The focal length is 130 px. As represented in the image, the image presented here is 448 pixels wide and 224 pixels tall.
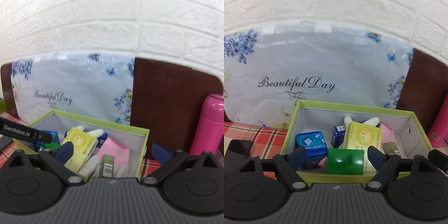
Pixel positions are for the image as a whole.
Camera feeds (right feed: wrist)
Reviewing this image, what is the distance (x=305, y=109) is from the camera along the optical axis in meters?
0.28

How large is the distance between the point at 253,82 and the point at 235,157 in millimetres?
178

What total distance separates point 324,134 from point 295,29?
0.789 ft

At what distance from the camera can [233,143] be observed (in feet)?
0.79

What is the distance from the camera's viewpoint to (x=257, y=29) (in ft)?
0.58

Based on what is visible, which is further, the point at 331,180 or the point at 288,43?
the point at 288,43

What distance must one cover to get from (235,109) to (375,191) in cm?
38.1

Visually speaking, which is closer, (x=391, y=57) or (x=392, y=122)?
(x=391, y=57)

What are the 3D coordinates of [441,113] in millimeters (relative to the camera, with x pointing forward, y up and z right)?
(276, 0, 303)

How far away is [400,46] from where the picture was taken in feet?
0.68

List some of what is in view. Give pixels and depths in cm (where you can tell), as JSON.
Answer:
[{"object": "plaid cloth", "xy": [226, 137]}, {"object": "pink flask", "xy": [445, 117], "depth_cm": 26.1}, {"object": "yellow box", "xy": [362, 137], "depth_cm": 23.3}, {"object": "blue box", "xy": [311, 144], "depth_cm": 22.2}, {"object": "green box", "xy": [345, 161], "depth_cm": 19.5}, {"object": "light-green box", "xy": [296, 117], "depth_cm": 23.8}]

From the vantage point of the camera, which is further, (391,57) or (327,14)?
(391,57)

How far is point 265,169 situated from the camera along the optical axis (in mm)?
85

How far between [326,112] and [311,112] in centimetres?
3.5

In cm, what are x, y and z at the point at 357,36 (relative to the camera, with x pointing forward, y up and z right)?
(19.9, 13.5, 3.9)

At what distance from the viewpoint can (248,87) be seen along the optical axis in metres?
0.25

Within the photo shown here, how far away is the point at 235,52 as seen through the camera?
19.0 centimetres

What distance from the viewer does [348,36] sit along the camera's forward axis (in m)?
0.20
